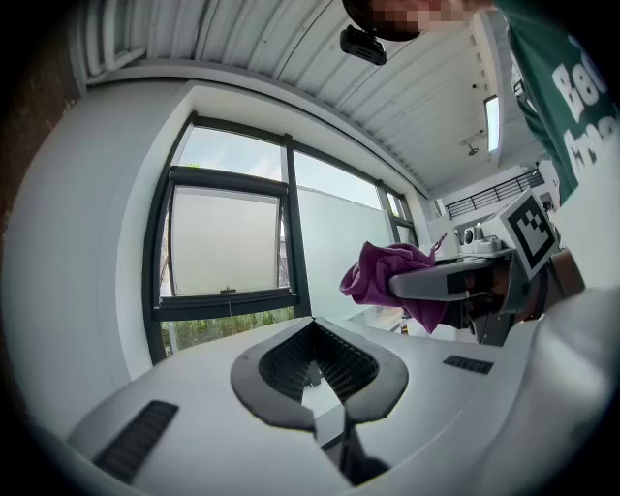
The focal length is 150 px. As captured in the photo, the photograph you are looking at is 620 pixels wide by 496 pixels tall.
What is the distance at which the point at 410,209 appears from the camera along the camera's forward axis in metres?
2.54

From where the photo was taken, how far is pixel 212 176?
2.460ft

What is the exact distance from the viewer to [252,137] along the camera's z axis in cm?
104.1

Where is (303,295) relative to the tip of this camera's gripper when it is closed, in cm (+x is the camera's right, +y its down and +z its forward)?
(-6.4, 26.7, 81.6)

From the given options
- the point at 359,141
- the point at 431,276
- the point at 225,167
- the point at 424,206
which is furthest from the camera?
the point at 424,206

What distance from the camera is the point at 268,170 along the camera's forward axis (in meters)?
1.07

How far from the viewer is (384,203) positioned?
2058 millimetres

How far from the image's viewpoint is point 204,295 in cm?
63.6

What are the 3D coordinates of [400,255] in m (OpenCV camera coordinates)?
(0.091, 0.008, 0.137)

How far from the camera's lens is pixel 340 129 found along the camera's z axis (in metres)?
1.28

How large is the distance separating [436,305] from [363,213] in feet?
5.63

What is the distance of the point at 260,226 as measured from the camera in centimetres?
98.6

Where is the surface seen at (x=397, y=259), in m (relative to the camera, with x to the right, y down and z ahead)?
(0.088, 0.013, 0.139)

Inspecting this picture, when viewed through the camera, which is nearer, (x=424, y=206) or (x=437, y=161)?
(x=437, y=161)

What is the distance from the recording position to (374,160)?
166.6cm

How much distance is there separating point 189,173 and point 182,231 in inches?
13.66

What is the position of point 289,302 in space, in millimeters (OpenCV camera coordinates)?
(-147, 355, 891)

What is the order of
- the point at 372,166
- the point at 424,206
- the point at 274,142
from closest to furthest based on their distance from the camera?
the point at 274,142, the point at 372,166, the point at 424,206

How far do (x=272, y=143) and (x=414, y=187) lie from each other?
2769 mm

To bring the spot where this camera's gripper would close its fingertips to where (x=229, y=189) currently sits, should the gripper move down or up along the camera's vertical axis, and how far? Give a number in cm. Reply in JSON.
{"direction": "up", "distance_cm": 43.0}

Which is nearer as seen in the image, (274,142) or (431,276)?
(431,276)

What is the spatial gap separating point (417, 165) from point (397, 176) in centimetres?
59.1

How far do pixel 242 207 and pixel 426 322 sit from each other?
3.506 ft

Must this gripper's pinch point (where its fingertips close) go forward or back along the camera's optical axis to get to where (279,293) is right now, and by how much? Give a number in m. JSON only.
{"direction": "forward", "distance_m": 0.754}

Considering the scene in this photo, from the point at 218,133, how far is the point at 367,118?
154.7cm

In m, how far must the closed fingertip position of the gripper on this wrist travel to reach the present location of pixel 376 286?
0.07

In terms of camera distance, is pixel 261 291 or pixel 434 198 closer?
pixel 261 291
